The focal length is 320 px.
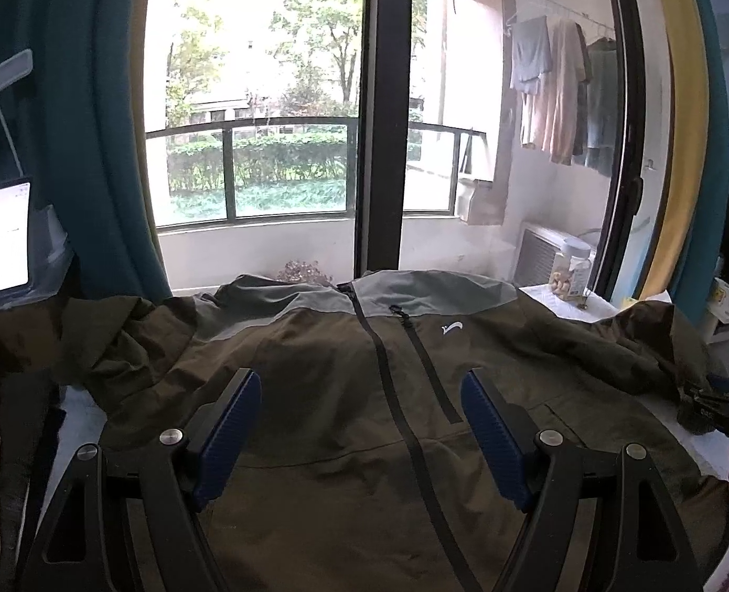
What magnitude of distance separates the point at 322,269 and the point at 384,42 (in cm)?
155.6

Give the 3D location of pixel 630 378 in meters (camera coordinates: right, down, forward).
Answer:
(0.331, 0.106, 0.291)

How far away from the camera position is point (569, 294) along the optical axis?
20.44 inches

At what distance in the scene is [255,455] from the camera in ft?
0.816

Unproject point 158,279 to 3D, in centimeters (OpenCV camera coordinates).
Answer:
(-30.2, -2.2, 40.6)

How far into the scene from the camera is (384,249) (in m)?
0.561

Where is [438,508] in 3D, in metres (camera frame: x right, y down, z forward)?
(0.059, 0.168, 0.210)

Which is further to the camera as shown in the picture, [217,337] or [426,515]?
[217,337]

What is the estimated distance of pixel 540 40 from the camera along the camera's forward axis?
911 millimetres

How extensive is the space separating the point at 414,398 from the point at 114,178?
0.442m

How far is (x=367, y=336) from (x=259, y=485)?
192 millimetres

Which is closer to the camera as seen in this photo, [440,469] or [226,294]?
[440,469]

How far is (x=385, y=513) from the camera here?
20.9cm

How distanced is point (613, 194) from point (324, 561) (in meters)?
1.077

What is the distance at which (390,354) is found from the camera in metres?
0.343

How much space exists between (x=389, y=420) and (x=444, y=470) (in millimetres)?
71

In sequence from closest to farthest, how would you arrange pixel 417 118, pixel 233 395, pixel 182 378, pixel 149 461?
pixel 149 461 < pixel 233 395 < pixel 182 378 < pixel 417 118

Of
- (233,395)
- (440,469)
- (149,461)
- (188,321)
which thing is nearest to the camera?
(149,461)

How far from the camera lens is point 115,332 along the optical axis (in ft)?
0.865

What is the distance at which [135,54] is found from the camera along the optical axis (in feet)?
0.757

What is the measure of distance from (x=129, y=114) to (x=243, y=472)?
409 mm

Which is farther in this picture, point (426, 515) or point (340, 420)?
point (340, 420)

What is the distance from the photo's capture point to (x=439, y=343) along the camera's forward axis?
1.259 feet
